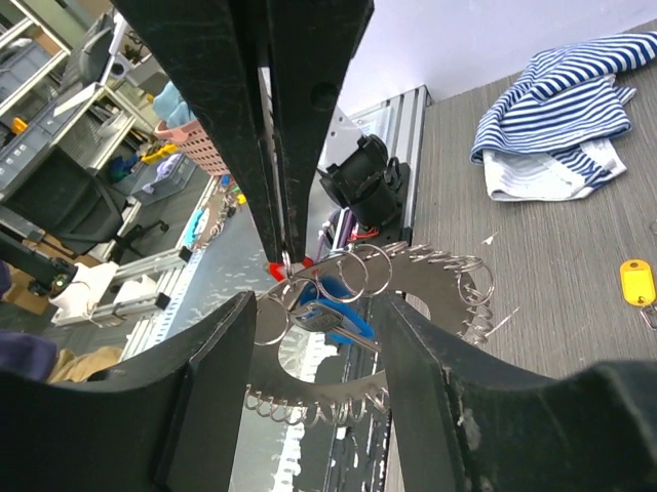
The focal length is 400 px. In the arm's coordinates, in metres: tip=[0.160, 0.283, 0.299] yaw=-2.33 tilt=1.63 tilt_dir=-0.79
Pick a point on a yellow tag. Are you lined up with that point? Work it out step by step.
Yellow tag: pixel (638, 282)
Going straight down, the gripper lands at: (495, 484)
Offset right in the image ≈ 0.168 m
Offset up in the image ≈ 0.137 m
Image right, in the arm's axes = (cos(yaw), sin(yaw)) = (cos(-2.33), sin(-2.33)) = (-0.688, -0.725)
Image up, in the arm's axes = (-sin(yaw), cos(yaw)) = (0.725, -0.688)
Move = offset right · image right + offset up · image up = 0.168 · (-0.688, -0.725) + 0.137 · (0.725, -0.688) = (-0.016, -0.216) m
New position = tip + move = (0.160, 0.283) + (-0.016, -0.216) = (0.144, 0.067) m
Length of the move = √((-0.016)² + (-0.216)²) = 0.217 m
Lined up (within 0.02 m)? 0.217 ≥ 0.02, so no
